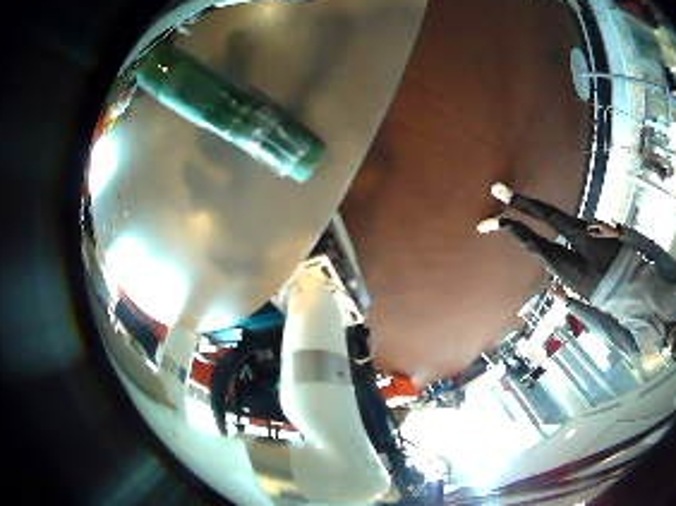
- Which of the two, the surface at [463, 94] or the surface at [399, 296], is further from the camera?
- the surface at [399, 296]
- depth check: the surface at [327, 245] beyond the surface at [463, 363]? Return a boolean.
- false
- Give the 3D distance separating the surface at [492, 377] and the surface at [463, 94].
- 596.0 cm
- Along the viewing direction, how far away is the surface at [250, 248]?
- 19.3 cm
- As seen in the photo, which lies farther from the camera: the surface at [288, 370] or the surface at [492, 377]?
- the surface at [492, 377]
